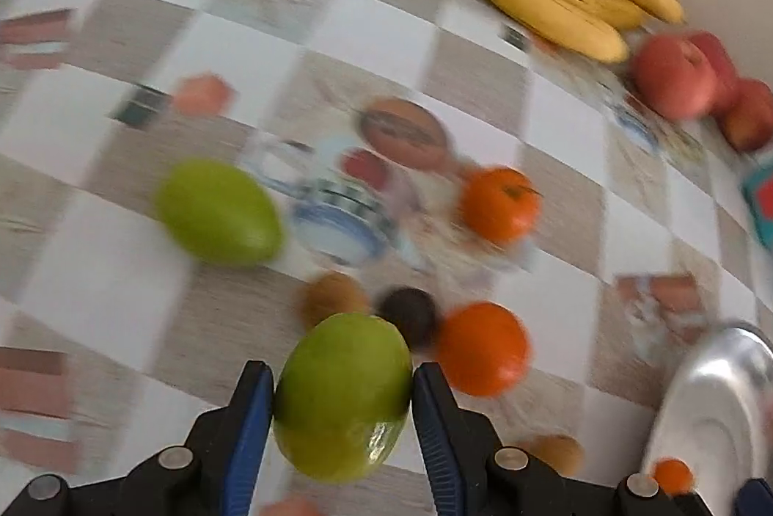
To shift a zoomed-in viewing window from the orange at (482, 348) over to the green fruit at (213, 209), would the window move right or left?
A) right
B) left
B
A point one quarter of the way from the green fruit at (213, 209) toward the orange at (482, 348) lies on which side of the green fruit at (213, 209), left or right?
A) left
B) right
B
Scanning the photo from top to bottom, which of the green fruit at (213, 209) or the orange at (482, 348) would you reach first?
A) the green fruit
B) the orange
A
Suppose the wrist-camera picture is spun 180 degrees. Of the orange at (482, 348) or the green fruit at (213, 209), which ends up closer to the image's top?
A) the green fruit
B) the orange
B
